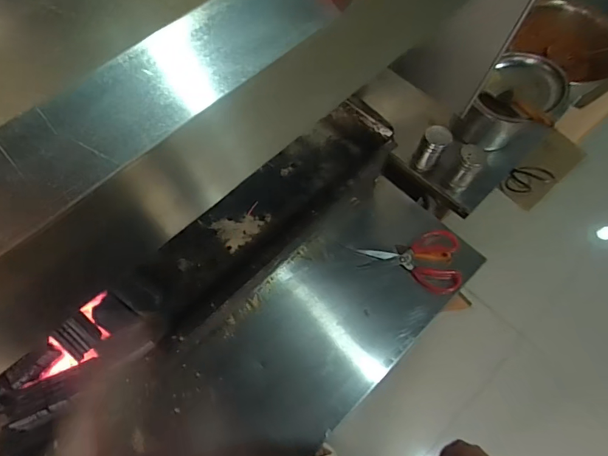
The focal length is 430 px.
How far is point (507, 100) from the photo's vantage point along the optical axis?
2.590ft

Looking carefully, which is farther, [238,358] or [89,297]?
[238,358]

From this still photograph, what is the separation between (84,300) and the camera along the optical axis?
1.861 feet

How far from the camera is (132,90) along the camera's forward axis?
0.16 m

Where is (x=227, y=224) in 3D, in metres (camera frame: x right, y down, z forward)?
(-0.132, -0.007, 0.730)

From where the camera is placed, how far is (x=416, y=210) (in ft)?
2.81

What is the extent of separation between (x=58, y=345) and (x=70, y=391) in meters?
0.06

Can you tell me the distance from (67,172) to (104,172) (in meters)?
0.01

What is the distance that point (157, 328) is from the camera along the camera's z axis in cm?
58.9

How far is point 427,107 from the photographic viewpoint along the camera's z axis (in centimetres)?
94.3

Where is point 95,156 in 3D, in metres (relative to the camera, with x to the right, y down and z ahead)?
(-0.081, -0.028, 0.160)

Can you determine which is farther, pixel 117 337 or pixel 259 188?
pixel 259 188

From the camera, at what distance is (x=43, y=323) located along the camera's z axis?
53.7 cm

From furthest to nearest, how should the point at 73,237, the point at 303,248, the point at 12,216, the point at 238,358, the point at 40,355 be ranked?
the point at 303,248 → the point at 238,358 → the point at 73,237 → the point at 40,355 → the point at 12,216

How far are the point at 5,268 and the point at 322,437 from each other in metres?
0.52

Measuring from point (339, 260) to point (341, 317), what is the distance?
0.340 feet

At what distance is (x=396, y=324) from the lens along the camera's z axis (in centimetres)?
75.8

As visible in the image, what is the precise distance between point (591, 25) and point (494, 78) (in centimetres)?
23.4

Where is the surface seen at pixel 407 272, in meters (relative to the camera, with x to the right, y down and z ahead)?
(0.187, 0.082, 0.797)

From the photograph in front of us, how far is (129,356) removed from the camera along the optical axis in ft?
1.83

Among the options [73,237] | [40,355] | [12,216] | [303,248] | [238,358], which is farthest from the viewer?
[303,248]

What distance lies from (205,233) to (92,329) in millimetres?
239
